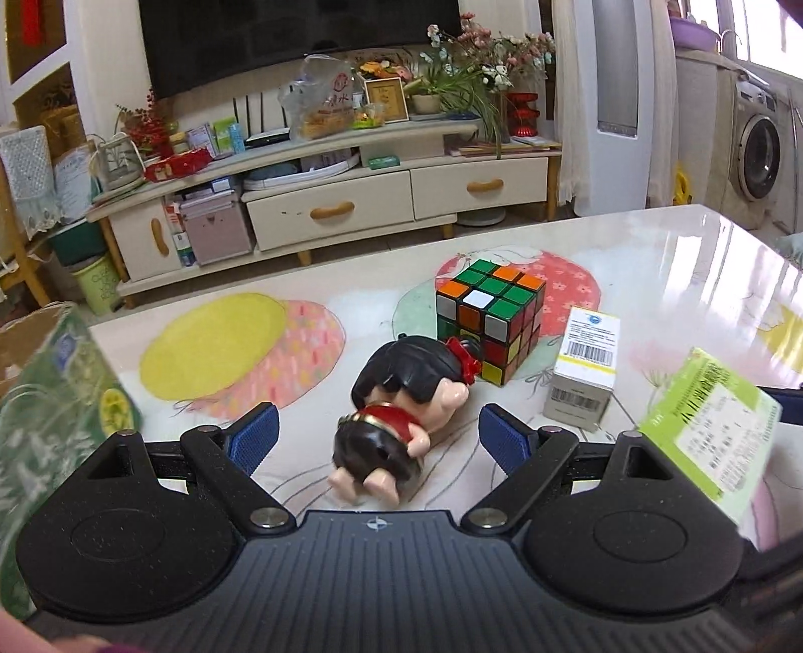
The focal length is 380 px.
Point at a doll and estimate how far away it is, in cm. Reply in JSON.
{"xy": [414, 382], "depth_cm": 14.5}
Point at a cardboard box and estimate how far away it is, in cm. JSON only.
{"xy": [583, 377], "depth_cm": 15.3}
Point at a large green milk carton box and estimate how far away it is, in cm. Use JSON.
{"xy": [62, 400], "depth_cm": 13.3}
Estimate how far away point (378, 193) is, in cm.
111.8
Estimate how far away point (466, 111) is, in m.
1.12
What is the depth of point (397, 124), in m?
1.07
